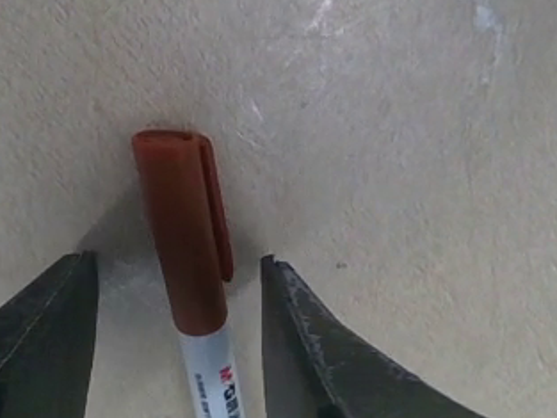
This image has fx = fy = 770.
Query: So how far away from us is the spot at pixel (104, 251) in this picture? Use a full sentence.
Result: The range from the camera to the spot at pixel (104, 251) is 5.9 inches.
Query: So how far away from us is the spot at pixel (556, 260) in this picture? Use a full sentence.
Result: The range from the camera to the spot at pixel (556, 260) is 7.0 inches.
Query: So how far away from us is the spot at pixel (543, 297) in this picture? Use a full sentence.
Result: The range from the camera to the spot at pixel (543, 297) is 7.1 inches.
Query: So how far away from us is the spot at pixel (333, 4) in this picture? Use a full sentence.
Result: The range from the camera to the spot at pixel (333, 4) is 5.4 inches.
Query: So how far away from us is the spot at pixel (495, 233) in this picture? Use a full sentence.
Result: The range from the camera to the spot at pixel (495, 233) is 6.7 inches.
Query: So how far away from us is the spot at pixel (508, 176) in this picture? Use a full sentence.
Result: The range from the camera to the spot at pixel (508, 176) is 6.5 inches.
